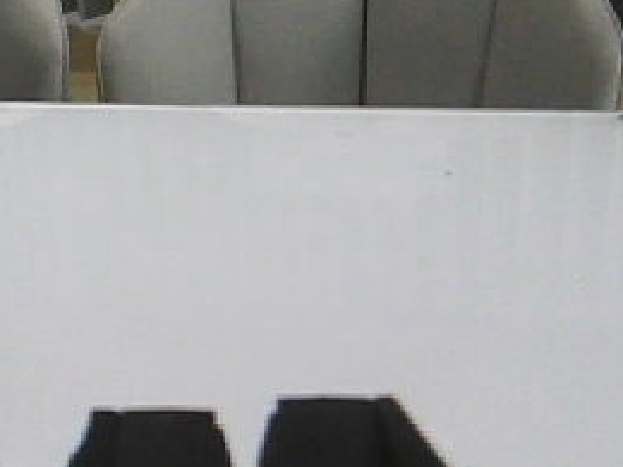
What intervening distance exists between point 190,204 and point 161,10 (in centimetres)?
44.4

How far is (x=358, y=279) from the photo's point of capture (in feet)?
2.026

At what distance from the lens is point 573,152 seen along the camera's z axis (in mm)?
795

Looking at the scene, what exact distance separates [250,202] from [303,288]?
4.73 inches

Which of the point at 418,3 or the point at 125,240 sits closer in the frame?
the point at 125,240

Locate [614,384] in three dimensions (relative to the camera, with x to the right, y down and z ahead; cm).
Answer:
(12.9, 6.4, 52.5)

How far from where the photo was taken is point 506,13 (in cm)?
108.3

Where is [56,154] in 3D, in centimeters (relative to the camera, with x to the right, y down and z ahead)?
(-17.5, -5.4, 79.7)

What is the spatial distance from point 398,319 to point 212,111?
1.169ft

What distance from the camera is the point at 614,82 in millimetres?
1011

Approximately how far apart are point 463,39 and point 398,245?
50.9cm

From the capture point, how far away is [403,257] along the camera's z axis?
64.2 cm

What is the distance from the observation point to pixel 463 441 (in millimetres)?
483

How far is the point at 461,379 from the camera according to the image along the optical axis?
1.732 ft

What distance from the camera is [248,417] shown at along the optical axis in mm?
495

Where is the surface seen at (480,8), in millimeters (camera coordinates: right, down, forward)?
(157, -211, 1108)

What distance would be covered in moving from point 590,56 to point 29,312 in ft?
1.971

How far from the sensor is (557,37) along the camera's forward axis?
103.5cm
